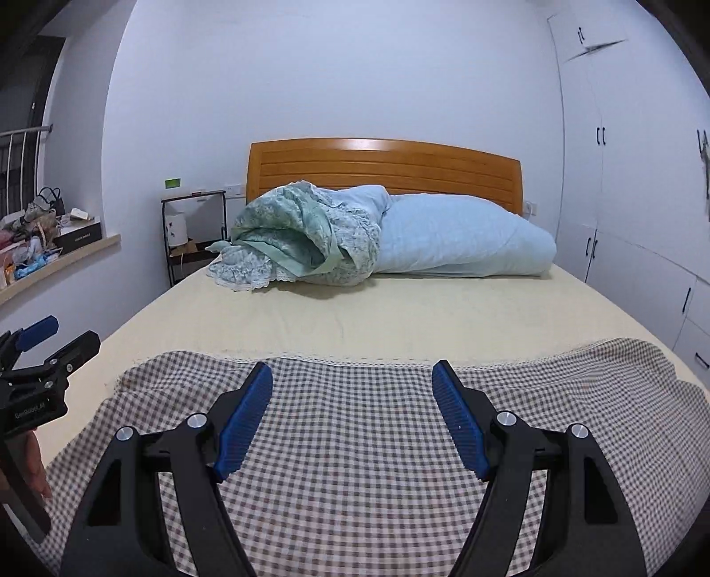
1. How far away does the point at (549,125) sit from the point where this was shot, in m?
It's roughly 1.278 m from the lens.
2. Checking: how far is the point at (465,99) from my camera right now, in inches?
It's roughly 50.6 in from the lens.
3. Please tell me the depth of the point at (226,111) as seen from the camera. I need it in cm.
I'd estimate 130.3 cm.
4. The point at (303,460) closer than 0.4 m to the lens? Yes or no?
yes
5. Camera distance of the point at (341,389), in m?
Close to 0.416 m.
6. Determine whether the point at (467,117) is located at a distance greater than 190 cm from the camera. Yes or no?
no
